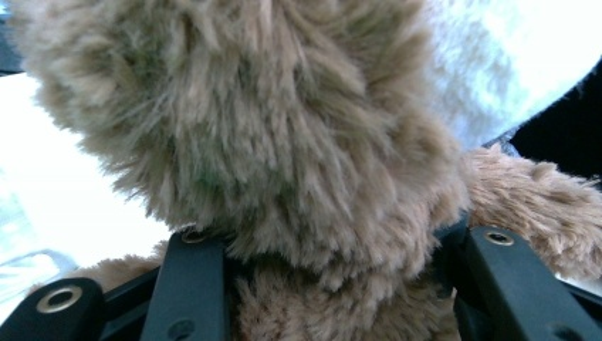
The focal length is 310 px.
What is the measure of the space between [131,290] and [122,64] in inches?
1.93

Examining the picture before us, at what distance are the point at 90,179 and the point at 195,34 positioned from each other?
0.26 metres

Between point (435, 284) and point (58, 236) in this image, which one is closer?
point (435, 284)

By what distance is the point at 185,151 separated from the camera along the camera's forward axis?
0.214 ft

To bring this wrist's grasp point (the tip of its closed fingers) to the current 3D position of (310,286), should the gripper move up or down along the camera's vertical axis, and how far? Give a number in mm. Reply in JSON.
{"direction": "down", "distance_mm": 22}

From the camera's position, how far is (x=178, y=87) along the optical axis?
0.201 feet

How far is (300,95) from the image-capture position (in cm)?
6.0

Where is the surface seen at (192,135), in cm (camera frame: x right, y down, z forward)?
(-2.2, -0.7, 6.4)

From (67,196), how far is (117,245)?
0.06 metres

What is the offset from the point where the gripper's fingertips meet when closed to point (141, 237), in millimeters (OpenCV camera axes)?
(-137, 48, 131)

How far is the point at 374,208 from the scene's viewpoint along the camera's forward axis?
67 mm

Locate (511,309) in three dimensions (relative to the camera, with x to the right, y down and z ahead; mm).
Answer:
(38, 25, 55)

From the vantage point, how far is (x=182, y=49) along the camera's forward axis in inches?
2.33

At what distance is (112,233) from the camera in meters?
0.24

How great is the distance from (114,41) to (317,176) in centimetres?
4.9

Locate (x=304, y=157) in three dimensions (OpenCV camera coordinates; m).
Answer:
(0.001, -0.003, 0.063)

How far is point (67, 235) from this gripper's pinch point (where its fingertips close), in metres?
0.22

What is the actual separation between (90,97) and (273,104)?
0.04 m

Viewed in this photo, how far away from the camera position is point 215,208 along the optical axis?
0.07 metres

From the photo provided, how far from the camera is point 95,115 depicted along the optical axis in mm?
63

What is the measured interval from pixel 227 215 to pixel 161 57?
1.42 inches

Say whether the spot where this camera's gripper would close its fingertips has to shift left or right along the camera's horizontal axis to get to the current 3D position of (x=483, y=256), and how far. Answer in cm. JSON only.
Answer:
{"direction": "right", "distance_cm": 3.0}

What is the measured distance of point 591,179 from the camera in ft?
1.23

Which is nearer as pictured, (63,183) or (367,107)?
(367,107)

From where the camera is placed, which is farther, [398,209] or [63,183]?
[63,183]
